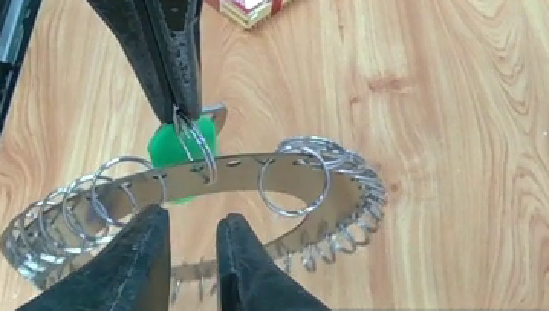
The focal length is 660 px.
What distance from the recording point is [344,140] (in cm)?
48.0

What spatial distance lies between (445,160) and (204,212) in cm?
17.6

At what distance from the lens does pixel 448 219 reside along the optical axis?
45.1 cm

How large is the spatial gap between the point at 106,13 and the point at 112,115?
34.0 centimetres

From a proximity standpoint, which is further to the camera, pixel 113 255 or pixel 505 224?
pixel 505 224

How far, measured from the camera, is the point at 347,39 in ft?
1.760

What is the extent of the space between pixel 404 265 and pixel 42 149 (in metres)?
0.260

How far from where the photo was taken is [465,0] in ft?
1.880

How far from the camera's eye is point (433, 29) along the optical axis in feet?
1.803

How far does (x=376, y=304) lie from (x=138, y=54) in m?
0.295

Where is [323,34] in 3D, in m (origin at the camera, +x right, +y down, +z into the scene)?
(0.038, -0.098, 0.537)

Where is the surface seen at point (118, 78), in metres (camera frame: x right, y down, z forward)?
(-0.120, -0.059, 0.495)

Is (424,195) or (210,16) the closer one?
(424,195)

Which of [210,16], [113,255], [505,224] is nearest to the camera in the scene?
[113,255]

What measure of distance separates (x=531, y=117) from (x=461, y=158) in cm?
7.1

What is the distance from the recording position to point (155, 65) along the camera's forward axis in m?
0.162

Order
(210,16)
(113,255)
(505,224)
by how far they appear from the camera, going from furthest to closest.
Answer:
(210,16) > (505,224) > (113,255)

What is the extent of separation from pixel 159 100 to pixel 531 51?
44.4cm

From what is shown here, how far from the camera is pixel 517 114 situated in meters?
0.507

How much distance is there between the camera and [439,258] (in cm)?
43.3

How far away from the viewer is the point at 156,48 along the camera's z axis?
15.9 centimetres

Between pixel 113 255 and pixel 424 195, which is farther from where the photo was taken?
pixel 424 195

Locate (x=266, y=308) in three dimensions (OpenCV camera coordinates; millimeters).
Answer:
(-1, 20, 89)
